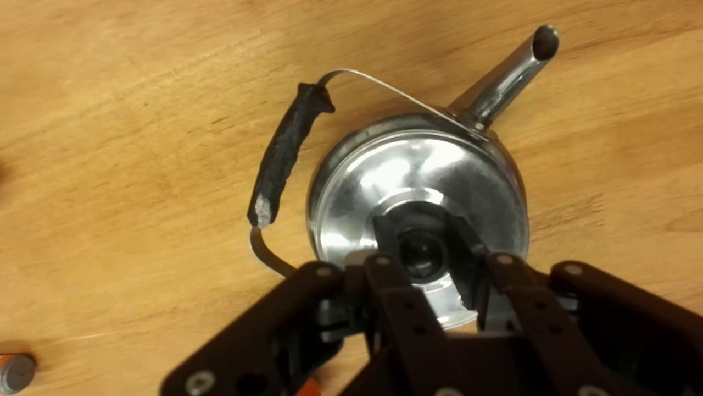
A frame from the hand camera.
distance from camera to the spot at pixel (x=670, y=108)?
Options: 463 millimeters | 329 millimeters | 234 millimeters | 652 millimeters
234 millimeters
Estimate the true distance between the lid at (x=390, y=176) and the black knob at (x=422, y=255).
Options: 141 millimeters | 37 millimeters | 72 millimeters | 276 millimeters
37 millimeters
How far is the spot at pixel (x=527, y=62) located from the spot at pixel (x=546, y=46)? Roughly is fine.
11 millimeters
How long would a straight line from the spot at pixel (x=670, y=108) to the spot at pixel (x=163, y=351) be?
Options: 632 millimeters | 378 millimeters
378 millimeters
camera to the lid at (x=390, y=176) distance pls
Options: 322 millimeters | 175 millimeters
175 millimeters
